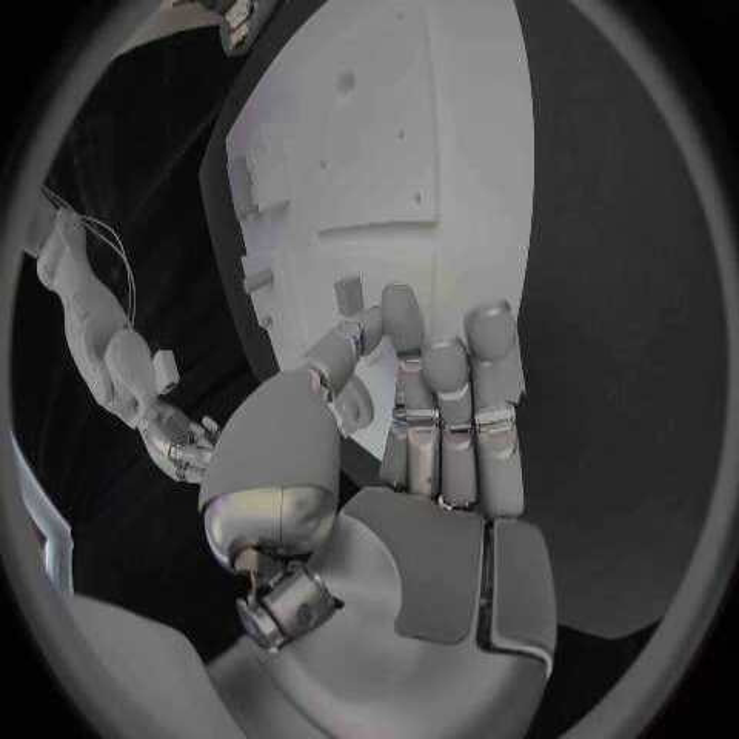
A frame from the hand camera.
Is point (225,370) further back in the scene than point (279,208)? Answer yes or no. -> yes
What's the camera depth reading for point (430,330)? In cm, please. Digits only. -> 13.0
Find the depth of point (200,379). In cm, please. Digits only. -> 111.5
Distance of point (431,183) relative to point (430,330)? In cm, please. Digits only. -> 7.0
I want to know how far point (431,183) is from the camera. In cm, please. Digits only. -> 9.2
